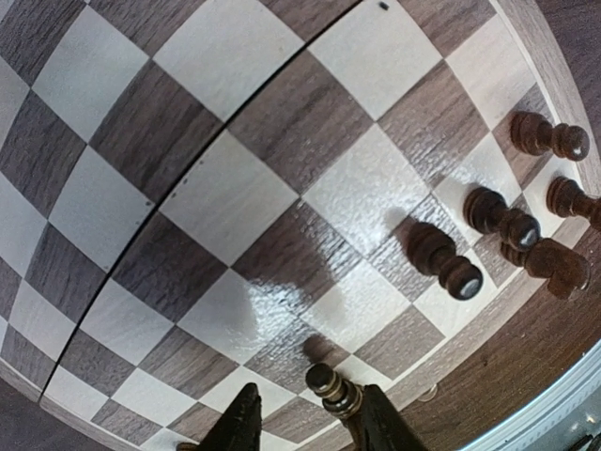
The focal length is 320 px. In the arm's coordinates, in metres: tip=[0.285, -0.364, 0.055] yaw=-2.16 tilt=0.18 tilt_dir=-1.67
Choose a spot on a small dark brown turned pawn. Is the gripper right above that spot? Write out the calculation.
Small dark brown turned pawn: pixel (430, 249)
Going straight down, the gripper lands at: (307, 375)
Gap right in the picture: about 0.038 m
Gap up in the picture: about 0.045 m
Picture right, in the arm's axes = (cos(yaw), sin(yaw)) = (cos(-2.16), sin(-2.16)) = (-0.556, -0.831)
Picture up, in the arm's axes = (-sin(yaw), cos(yaw)) = (0.831, -0.556)
Move = gap right * picture right + gap up * picture up = 0.038 * (-0.556, -0.831) + 0.045 * (0.831, -0.556) = (0.016, -0.057) m
Target = tip + move = (0.285, -0.364) + (0.016, -0.057) = (0.301, -0.421) m
Distance to move = sqrt(0.016^2 + (-0.057)^2) = 0.059 m
Lined up (within 0.02 m)? 0.059 >= 0.02, so no
